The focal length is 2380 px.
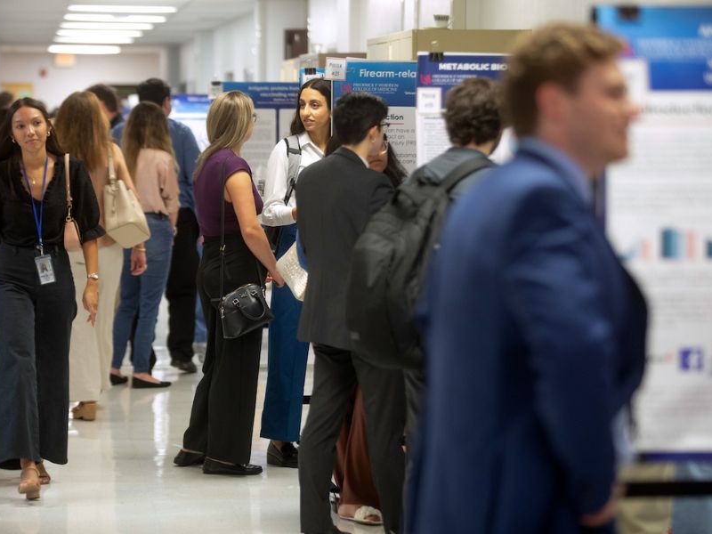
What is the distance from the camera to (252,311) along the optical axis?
9.59 meters

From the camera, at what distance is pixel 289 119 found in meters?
14.6

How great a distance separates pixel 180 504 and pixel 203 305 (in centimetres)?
109

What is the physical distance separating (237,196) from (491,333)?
6.15 meters

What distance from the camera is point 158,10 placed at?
3765cm

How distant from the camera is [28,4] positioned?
36.2 meters

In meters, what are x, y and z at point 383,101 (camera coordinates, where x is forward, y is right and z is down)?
(7.86, 0.09, -0.55)

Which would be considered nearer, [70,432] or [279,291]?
[279,291]

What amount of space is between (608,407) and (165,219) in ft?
36.6

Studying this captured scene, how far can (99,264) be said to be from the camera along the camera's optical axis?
1261cm

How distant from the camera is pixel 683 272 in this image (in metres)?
4.49

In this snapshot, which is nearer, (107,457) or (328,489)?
(328,489)

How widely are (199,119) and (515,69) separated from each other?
1554 cm

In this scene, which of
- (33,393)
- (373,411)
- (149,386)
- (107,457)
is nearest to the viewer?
(373,411)

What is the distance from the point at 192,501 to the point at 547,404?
6.28 metres

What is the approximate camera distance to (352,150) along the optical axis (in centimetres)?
779

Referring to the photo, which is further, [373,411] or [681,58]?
[373,411]

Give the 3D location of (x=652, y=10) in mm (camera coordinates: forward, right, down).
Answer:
(4482, 559, -484)

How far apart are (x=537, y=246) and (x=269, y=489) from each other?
6.57m

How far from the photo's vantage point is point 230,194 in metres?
9.69

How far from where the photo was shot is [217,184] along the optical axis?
9.72 metres

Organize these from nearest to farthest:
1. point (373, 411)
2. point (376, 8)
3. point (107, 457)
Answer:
1. point (373, 411)
2. point (107, 457)
3. point (376, 8)

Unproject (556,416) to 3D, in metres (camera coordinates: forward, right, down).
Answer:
(3.41, 0.29, 0.21)
